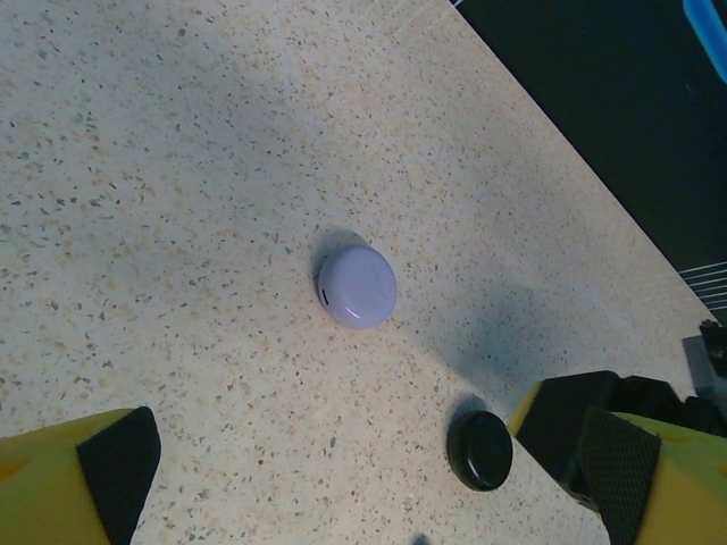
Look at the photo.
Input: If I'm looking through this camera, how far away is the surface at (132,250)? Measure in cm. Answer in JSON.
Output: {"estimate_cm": 19.6}
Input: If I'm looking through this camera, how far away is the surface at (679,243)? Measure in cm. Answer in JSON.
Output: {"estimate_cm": 59.4}
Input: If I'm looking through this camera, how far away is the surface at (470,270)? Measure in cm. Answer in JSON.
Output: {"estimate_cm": 34.0}
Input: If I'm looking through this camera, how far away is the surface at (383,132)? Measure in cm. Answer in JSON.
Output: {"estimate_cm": 31.7}
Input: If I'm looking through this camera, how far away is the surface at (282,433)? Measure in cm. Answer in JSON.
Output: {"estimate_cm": 21.8}
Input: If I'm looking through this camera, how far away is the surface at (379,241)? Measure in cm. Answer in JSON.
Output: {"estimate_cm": 28.9}
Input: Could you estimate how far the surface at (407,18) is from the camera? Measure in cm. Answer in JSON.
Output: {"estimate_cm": 36.8}
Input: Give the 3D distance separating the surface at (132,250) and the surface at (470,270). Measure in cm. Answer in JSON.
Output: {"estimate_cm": 23.5}
